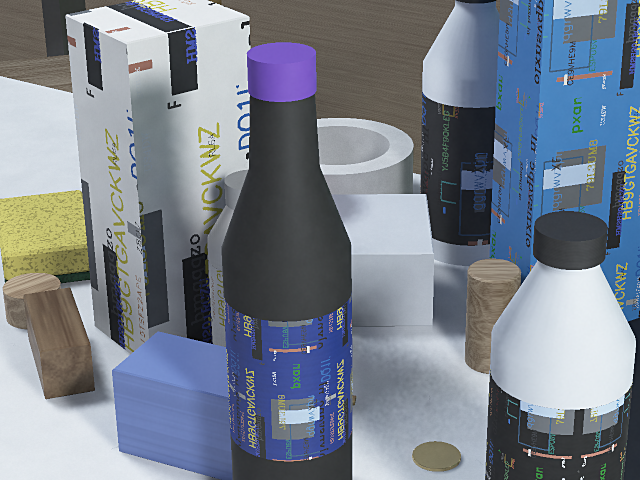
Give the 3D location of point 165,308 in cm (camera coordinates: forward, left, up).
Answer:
(81.0, 8.9, -3.9)

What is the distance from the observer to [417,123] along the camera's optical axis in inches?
130.30

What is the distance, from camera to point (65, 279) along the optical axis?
922mm

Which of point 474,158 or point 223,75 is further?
point 474,158

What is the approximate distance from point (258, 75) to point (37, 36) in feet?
11.463

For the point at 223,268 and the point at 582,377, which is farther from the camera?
the point at 223,268

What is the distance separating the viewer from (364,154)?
1.045m

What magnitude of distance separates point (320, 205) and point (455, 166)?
0.297 m

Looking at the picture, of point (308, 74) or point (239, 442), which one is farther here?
point (239, 442)

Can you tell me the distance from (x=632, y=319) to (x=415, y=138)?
2.406 meters

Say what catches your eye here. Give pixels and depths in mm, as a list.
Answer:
- sponge (44, 236): 928 mm
- bottle (561, 363): 578 mm

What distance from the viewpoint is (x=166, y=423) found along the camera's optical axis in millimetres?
721

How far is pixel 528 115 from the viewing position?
0.767 meters

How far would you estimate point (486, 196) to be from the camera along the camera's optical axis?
0.917 m

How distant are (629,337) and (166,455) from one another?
260mm

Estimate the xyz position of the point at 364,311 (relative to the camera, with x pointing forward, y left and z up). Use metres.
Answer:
(0.860, -0.027, -0.044)

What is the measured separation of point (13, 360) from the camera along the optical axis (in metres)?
0.834

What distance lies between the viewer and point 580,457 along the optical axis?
0.596 metres
